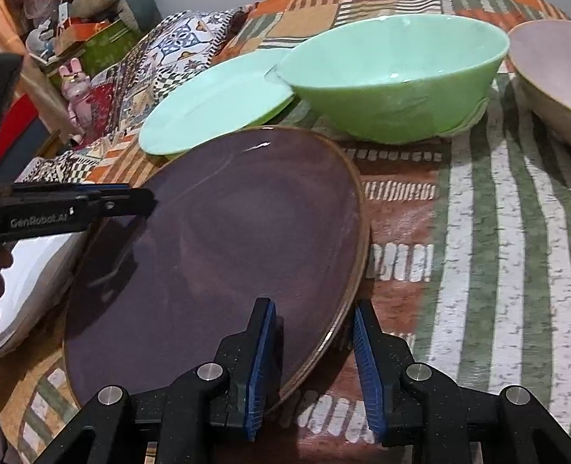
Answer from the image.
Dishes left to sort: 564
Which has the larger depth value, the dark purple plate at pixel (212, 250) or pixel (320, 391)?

the dark purple plate at pixel (212, 250)

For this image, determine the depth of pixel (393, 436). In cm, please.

6.3 cm

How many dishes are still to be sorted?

There are 564 dishes left to sort.

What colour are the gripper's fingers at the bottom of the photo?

The gripper's fingers are black.

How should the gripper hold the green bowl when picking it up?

It should grip the bowl gently by its rim and keep it level while lifting.

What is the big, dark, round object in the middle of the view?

It is a plate.

